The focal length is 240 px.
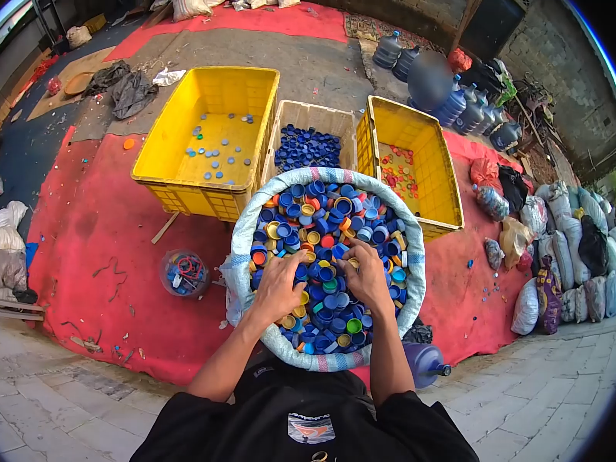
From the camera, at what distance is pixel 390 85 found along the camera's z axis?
6.985 ft

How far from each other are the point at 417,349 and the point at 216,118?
1.612 metres

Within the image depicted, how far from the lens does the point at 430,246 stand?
154.9 cm

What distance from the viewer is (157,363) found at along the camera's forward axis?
1.106 meters

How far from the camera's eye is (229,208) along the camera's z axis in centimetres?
81.7

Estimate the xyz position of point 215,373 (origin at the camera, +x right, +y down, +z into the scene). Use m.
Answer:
(-0.148, 0.237, 0.317)

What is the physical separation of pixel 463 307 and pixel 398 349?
162.3 cm

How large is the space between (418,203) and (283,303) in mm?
1075

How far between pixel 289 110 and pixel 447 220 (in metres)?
0.880

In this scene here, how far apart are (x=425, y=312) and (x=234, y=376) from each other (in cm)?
157.8

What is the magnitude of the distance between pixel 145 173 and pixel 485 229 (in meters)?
2.492

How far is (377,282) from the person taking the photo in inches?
15.54

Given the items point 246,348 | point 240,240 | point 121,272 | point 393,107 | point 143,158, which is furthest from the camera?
point 121,272

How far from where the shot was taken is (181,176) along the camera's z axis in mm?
917

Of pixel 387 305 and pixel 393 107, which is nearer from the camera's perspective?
pixel 387 305

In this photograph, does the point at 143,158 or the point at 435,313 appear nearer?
the point at 143,158

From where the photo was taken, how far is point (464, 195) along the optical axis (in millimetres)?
1909

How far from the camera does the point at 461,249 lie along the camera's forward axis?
1.638 metres

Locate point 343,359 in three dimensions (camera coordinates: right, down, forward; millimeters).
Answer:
(76, 260, 426)

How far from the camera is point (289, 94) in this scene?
1848 millimetres

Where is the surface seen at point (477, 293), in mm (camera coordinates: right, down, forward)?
(1450, 520, 1573)

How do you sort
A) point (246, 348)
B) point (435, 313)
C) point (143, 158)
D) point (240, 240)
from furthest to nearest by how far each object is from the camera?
point (435, 313), point (143, 158), point (240, 240), point (246, 348)

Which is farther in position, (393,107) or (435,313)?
(435,313)
